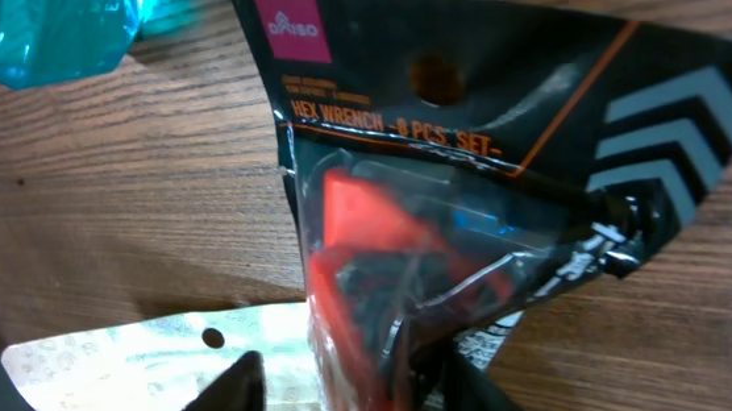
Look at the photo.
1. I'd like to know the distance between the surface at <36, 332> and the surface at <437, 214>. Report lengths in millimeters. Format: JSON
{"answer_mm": 256}
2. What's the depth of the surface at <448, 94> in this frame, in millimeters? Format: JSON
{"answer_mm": 78}
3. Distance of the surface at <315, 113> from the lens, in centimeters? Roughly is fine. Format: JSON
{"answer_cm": 9}
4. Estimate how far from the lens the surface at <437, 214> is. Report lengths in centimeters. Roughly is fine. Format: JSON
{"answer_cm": 8}
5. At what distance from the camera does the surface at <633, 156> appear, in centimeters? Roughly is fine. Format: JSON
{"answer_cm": 7}
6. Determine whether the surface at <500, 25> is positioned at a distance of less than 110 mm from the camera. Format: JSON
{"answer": true}
